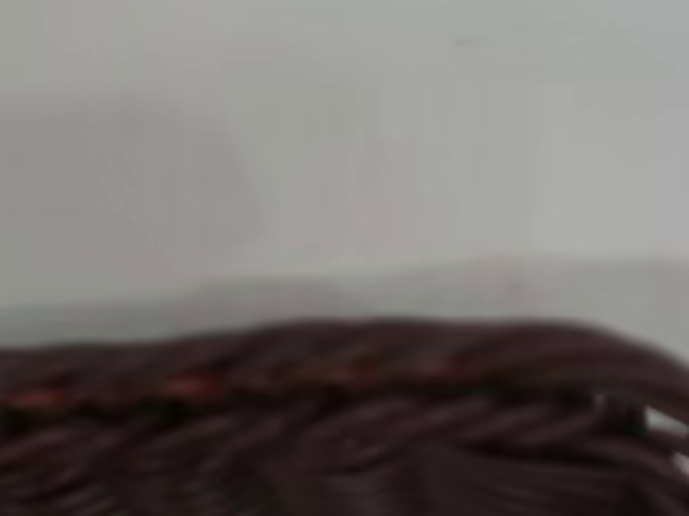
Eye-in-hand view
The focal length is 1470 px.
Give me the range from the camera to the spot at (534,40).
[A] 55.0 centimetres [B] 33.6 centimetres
B

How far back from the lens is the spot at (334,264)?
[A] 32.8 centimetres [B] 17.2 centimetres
A

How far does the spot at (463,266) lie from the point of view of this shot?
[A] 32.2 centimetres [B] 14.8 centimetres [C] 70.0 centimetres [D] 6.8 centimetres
A

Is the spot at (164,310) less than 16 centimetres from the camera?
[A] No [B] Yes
A

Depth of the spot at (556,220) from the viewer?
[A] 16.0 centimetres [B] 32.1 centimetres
B

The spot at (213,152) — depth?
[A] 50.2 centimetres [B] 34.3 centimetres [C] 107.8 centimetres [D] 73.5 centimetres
B

